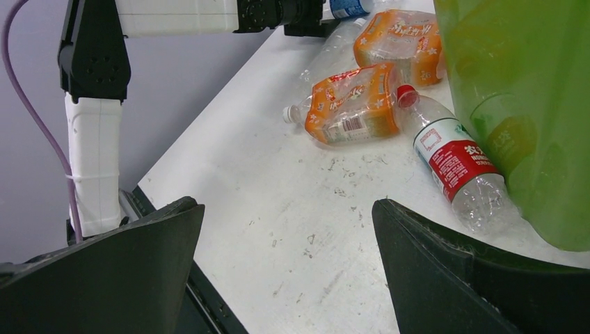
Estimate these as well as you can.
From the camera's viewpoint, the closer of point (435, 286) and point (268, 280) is point (435, 286).
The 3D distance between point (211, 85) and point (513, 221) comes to 70.3cm.
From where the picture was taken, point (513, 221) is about 32.2cm away.
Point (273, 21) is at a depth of 51.2cm.
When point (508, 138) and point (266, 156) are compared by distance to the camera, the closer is point (508, 138).
